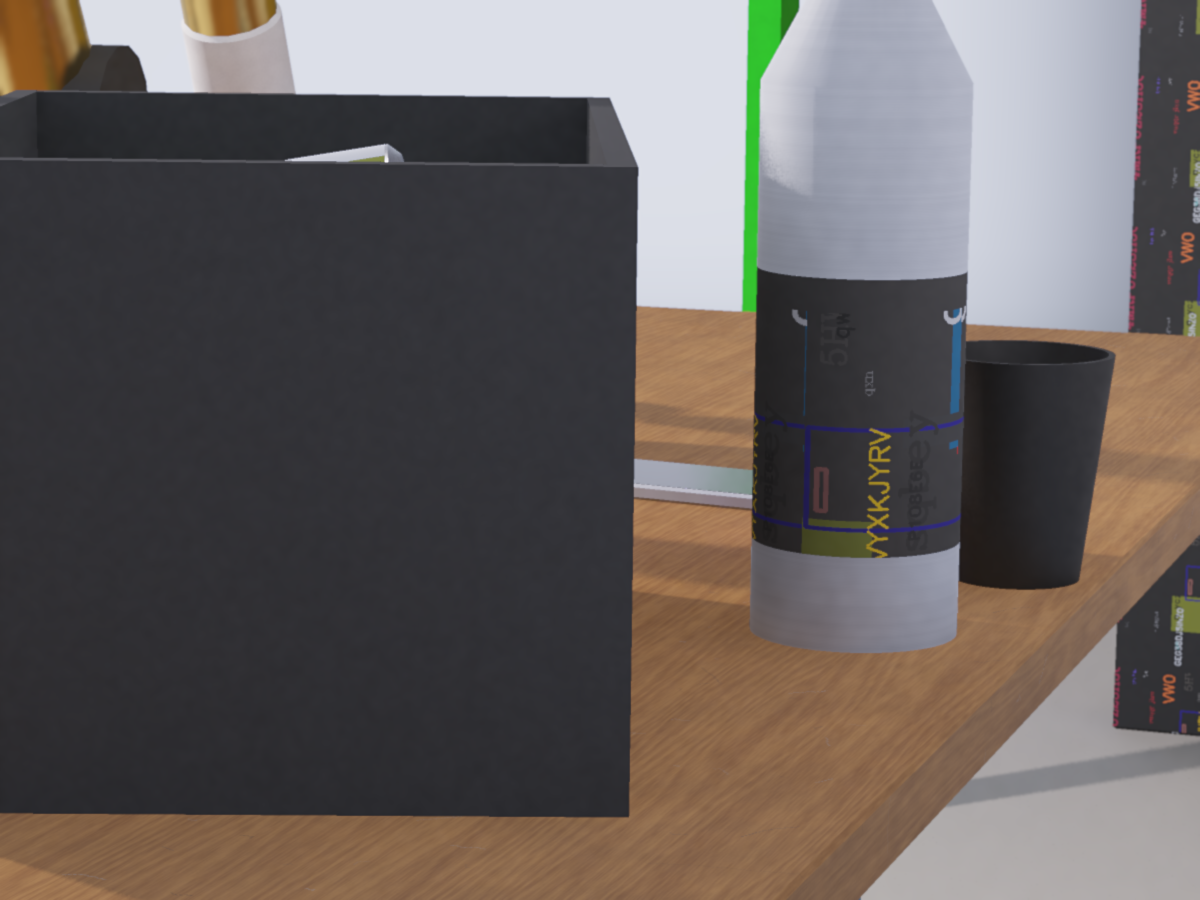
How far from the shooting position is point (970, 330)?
7.926 feet

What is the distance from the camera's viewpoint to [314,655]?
1.12m

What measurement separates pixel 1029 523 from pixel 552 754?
0.44m

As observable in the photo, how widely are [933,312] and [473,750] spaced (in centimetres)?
33.9

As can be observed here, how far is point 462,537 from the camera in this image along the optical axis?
1114 millimetres

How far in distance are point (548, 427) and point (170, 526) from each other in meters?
0.13

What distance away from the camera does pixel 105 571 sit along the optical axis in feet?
3.65

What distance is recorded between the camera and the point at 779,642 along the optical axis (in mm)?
1396

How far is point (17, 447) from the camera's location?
110.6 centimetres

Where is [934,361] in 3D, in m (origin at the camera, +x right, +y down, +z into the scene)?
(0.137, -0.036, 1.372)

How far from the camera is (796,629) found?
138.9cm

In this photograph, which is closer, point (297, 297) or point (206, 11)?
point (297, 297)

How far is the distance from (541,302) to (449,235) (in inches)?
1.47

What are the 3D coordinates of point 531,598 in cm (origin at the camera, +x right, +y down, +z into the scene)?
(-2.3, 5.0, 111.8)

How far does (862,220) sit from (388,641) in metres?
0.33

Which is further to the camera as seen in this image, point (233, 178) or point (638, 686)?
point (638, 686)

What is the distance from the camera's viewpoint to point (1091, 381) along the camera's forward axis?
58.87 inches

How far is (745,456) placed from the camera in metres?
1.86

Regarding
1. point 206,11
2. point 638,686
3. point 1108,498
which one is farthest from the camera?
point 206,11

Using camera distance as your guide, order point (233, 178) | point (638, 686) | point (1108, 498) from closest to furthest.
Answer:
1. point (233, 178)
2. point (638, 686)
3. point (1108, 498)

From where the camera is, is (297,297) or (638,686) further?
(638,686)

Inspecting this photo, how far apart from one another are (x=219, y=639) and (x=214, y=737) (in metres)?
0.03

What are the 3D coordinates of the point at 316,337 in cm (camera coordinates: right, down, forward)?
(-9.3, -3.7, 110.2)
